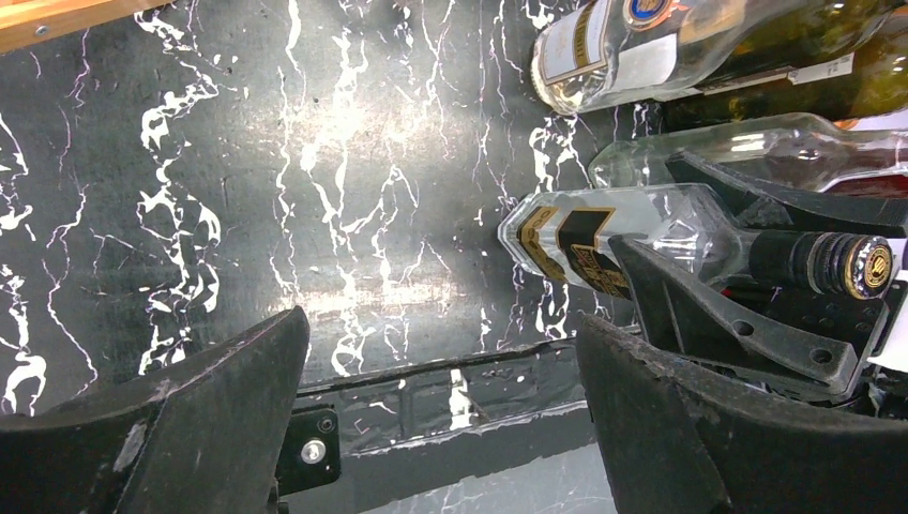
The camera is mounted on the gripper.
**Should someone who says the wine bottle at x=629, y=50 appears left of the gripper in the wrist camera view be corrected?**
yes

**A mislabeled point sits on the wine bottle at x=629, y=50 although it was supposed to mark the labelled bottle at x=830, y=261. Is the mistake an offset to the right or left?**
left

**Suppose you list the objects from nearest to farthest relative to the camera. Is the labelled bottle at x=830, y=261 listed earlier than the wine bottle at x=629, y=50?**
yes

**Counting pixel rows from the top of the image, which of the labelled bottle at x=830, y=261 or the wine bottle at x=629, y=50 has the higher row index?**
the labelled bottle

**Would swinging the camera left bring the labelled bottle at x=830, y=261 closer to the middle of the image?**
no

**Would a student be correct in claiming the camera is closer to the wine bottle at x=629, y=50 than to the labelled bottle at x=830, y=261?**
no

